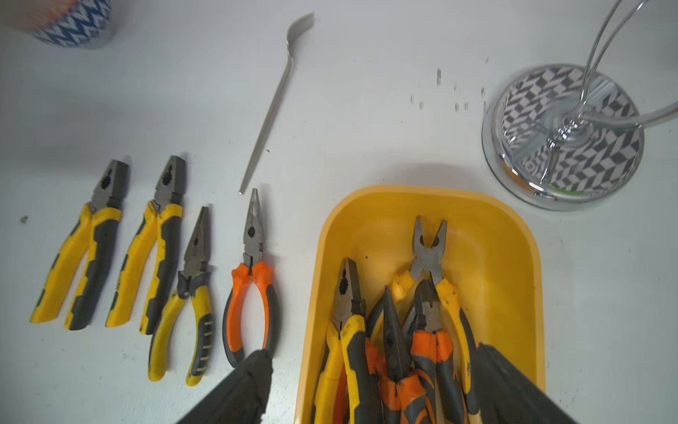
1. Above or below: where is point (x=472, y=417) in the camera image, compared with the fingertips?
Below.
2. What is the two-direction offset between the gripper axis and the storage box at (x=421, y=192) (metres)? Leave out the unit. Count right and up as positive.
0.049, 0.025
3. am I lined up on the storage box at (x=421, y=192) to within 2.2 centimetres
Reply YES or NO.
NO.
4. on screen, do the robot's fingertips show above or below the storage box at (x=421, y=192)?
Below.
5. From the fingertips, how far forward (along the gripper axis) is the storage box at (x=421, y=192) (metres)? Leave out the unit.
0.113
